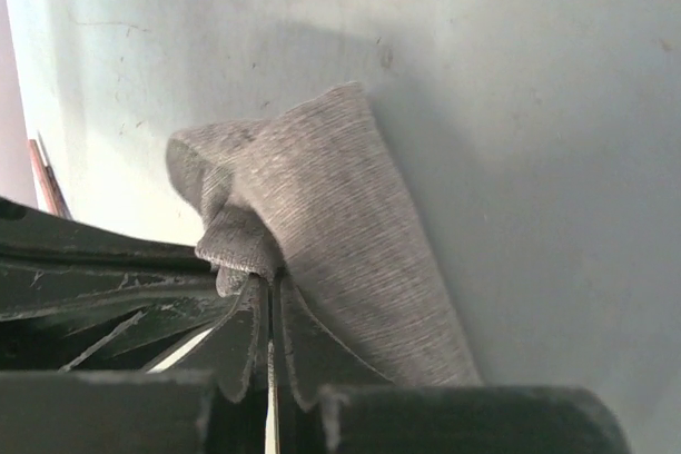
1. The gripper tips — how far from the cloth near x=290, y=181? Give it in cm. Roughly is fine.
about 4 cm
